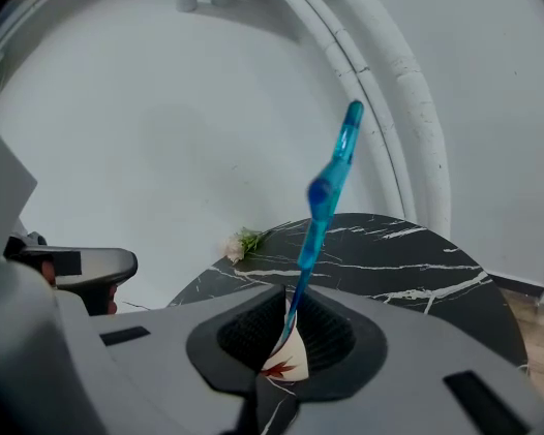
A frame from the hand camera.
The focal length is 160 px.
measured depth of pixel column 181, row 101 (inches) ... 20.6
farther one between pixel column 144, row 179 and pixel column 271, row 273 ... pixel column 144, row 179
distant one of pixel column 245, row 236, pixel column 410, row 266 ... pixel column 245, row 236
viewer distance to pixel column 228, row 253 (inches) ... 21.8
